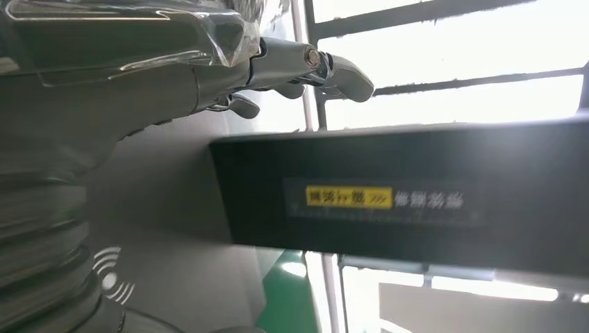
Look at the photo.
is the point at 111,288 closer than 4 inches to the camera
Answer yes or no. No
